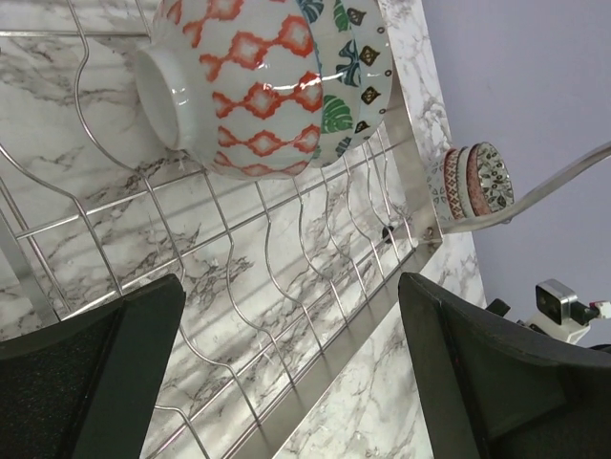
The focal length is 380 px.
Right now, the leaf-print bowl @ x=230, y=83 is 4 in from the gripper tips.
